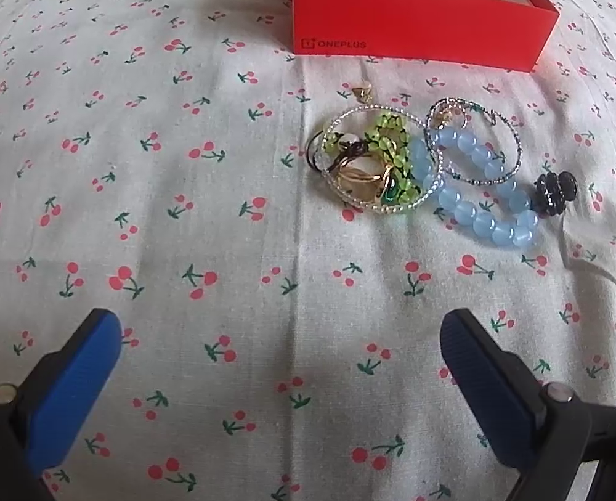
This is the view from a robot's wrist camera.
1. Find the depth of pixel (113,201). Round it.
Pixel (113,201) sits about 17 cm away.
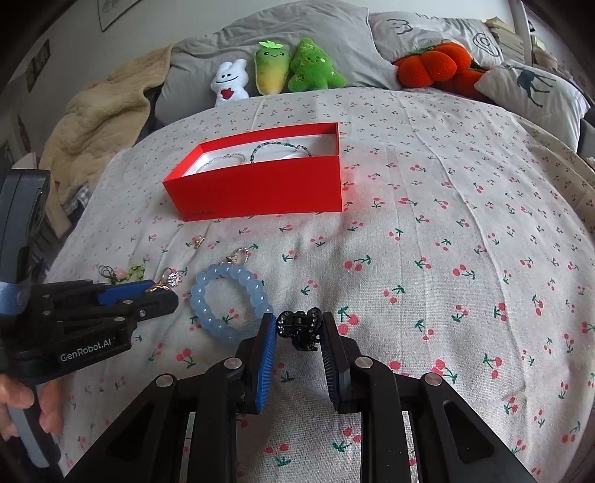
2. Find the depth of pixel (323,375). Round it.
Pixel (323,375) sits about 11 cm away.
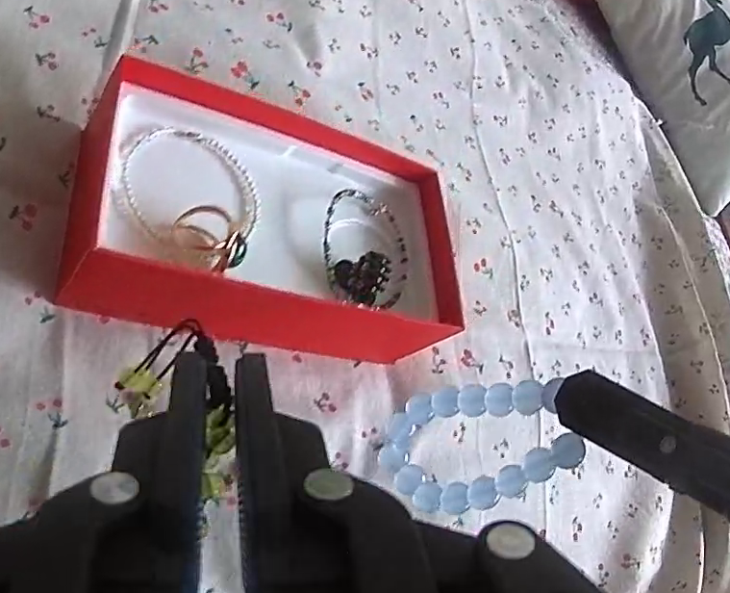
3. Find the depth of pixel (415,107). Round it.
Pixel (415,107) sits about 43 cm away.
